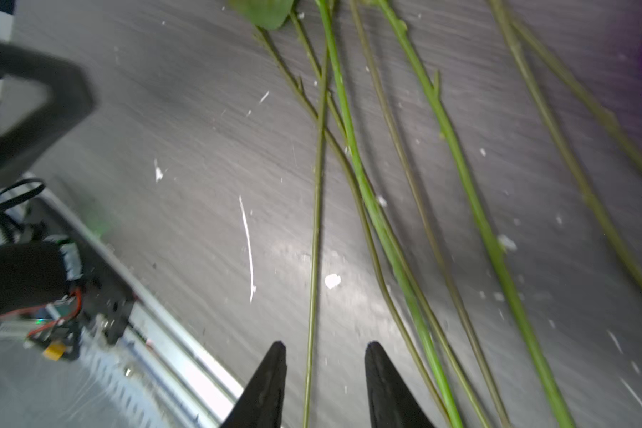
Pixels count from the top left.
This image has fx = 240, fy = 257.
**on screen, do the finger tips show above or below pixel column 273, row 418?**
above

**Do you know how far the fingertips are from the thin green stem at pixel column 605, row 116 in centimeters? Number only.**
17.1

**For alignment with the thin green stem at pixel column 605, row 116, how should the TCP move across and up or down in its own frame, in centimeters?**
right 13.9, up 7.5

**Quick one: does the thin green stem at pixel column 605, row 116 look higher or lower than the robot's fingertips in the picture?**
higher

